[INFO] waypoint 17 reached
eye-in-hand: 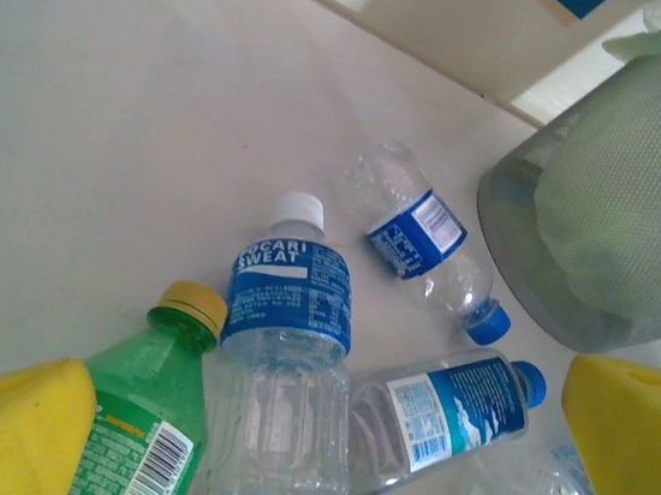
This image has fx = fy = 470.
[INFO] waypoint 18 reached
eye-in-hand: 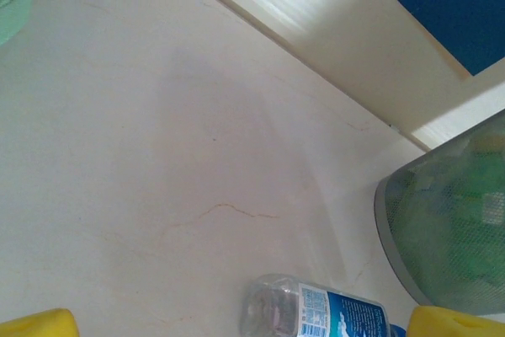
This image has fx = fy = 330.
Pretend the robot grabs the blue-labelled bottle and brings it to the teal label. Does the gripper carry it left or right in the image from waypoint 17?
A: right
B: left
B
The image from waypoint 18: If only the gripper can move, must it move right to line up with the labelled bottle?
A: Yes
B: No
A
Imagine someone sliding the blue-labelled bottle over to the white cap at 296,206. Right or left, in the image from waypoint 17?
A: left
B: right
A
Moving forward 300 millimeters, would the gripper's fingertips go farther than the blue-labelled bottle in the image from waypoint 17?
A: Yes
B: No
A
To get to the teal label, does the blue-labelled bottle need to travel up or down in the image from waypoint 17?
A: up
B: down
B
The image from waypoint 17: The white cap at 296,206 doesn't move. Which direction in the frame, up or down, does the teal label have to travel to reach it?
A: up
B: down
A
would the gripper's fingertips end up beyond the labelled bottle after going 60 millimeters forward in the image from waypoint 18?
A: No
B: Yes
A
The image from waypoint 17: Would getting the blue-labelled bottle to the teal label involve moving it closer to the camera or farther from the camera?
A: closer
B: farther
A
